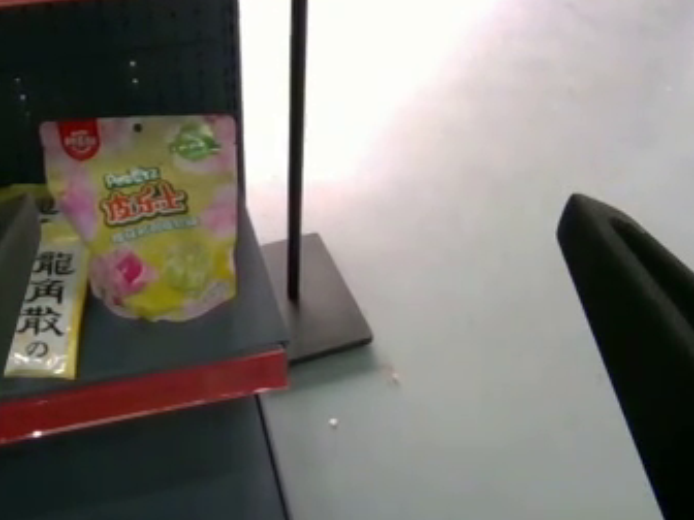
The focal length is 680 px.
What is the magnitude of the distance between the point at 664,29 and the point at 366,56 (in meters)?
0.94

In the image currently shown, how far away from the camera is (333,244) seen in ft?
4.87

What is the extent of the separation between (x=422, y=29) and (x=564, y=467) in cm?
134.8

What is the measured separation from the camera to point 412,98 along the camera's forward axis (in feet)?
6.09

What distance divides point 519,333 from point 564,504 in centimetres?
33.4

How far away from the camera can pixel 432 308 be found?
4.625 feet

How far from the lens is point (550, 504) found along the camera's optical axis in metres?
1.18

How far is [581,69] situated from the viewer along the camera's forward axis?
2.04 meters

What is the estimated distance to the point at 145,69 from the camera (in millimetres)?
730

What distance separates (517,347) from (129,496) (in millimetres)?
775

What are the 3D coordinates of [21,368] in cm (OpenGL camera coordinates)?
(-29.8, -10.1, -59.3)

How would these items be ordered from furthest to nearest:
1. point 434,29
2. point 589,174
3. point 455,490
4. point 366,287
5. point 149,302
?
point 434,29
point 589,174
point 366,287
point 455,490
point 149,302

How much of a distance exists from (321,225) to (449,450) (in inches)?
21.84

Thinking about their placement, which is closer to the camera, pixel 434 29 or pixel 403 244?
pixel 403 244

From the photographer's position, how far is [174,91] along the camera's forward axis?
76.1 cm

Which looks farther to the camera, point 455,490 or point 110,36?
point 455,490

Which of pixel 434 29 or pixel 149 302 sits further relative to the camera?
pixel 434 29

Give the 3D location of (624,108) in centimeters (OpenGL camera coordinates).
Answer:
(73.4, 40.8, -194.6)

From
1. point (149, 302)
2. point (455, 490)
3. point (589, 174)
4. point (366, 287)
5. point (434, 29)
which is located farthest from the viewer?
point (434, 29)

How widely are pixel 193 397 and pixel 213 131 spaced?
0.26 meters

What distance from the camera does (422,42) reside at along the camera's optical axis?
80.06 inches

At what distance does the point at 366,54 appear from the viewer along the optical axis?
1969 mm

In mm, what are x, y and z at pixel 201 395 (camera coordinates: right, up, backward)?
(-141, -132, -652)
